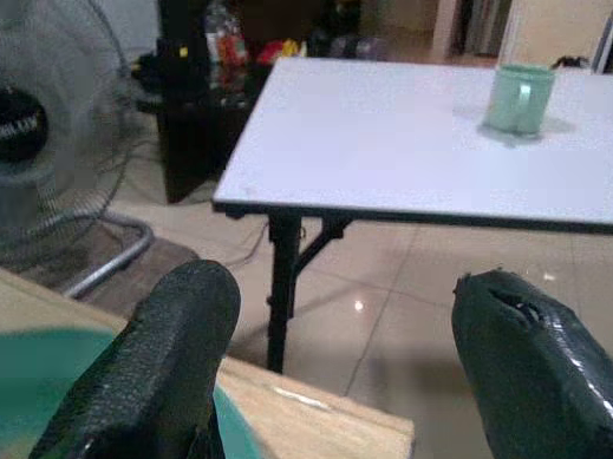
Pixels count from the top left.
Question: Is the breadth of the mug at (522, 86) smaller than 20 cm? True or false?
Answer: True

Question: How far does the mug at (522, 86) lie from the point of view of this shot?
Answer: Approximately 62.1 cm.

